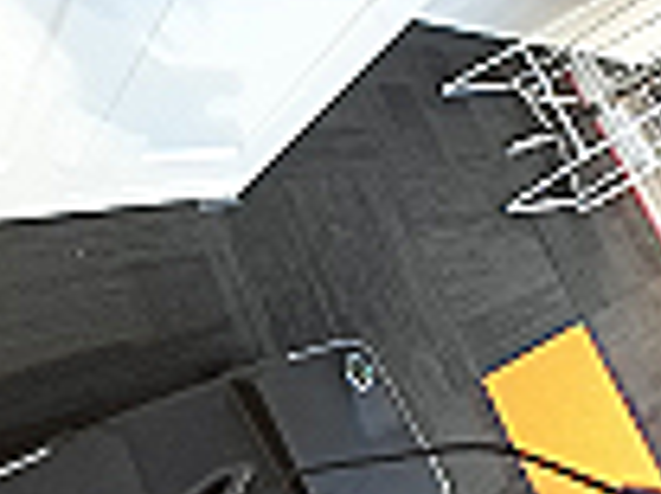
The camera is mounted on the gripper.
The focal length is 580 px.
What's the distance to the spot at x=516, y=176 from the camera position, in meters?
2.062 meters
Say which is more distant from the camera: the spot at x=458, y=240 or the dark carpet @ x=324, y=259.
the spot at x=458, y=240
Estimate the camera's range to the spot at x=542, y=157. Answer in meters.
2.250 meters
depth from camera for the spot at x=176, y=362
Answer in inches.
40.2 inches
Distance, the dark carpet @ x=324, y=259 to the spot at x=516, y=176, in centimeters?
102.8 centimeters
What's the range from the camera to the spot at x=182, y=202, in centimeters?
117.3 centimeters
